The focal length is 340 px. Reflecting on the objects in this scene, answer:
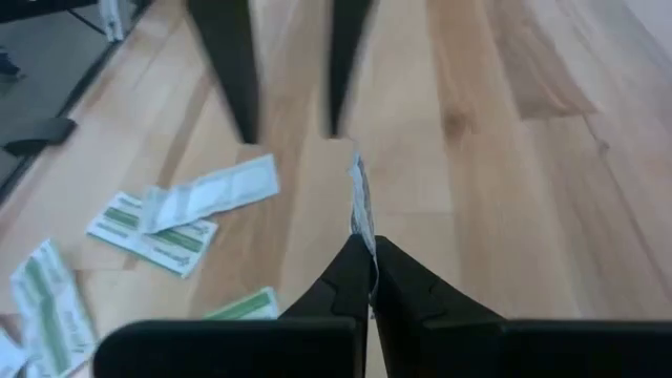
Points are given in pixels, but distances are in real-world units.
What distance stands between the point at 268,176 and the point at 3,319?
16.8cm

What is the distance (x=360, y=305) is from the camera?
6.4cm

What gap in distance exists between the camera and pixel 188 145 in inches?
9.70

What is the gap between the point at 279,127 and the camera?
23.7cm

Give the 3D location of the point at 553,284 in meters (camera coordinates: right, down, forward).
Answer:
(0.090, 0.040, 0.142)

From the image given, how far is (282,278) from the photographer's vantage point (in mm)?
170

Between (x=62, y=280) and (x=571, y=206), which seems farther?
(x=62, y=280)

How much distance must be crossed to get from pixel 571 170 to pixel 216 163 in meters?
0.208

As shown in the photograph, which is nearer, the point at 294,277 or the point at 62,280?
the point at 294,277

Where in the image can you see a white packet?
[361,210]

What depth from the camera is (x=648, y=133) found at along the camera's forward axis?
6.79 inches

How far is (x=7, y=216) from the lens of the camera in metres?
0.242

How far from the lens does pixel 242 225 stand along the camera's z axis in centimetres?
19.6

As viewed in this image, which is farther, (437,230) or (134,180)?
(134,180)

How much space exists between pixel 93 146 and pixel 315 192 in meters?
0.201

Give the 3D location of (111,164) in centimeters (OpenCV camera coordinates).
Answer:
(-17.0, -1.9, 25.2)

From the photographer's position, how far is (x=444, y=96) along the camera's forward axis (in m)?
0.220

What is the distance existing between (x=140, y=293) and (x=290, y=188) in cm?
9.9
